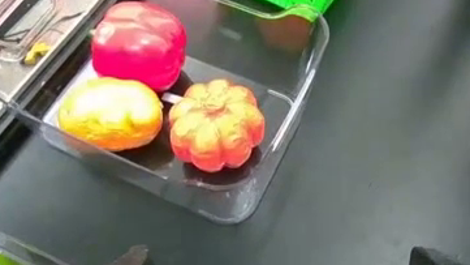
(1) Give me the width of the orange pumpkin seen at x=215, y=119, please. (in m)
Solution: 0.078
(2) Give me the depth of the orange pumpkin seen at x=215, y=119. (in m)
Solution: 0.341
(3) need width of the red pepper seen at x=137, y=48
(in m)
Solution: 0.081
